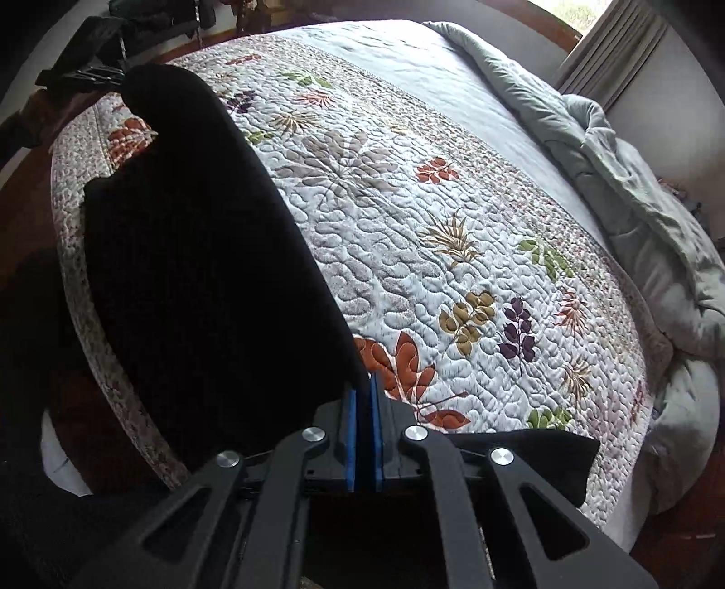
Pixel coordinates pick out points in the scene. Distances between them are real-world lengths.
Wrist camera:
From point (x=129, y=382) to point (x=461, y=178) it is 55.7 cm.
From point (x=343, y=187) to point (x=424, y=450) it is 34.8 cm.
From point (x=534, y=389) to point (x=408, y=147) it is 43.2 cm.
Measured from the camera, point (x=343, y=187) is 34.9 cm away.
